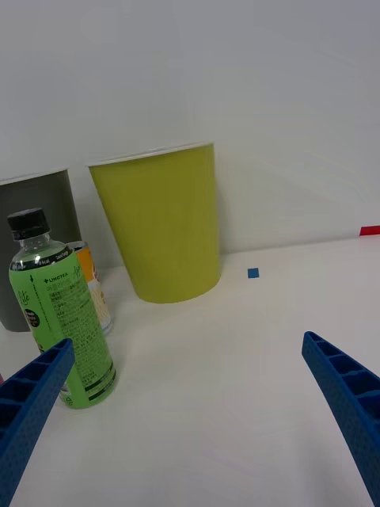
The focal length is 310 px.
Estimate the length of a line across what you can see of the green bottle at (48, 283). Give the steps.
Physical size ~ 20.4 cm
Endpoints: (20, 211), (96, 402)
Apparent size = sqrt((96 - 20)**2 + (402 - 211)**2) = 206 px
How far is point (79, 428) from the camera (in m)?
0.30
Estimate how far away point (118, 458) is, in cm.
26.6
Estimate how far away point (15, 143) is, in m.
0.60
